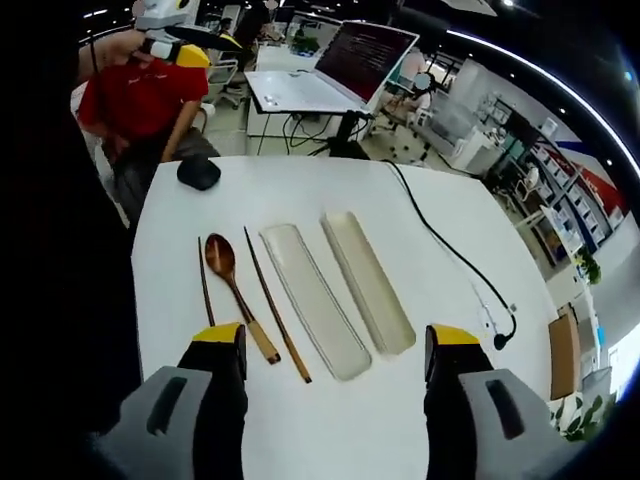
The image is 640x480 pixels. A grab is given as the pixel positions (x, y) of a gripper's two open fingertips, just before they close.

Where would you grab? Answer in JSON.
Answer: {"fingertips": [[450, 243], [460, 269]]}

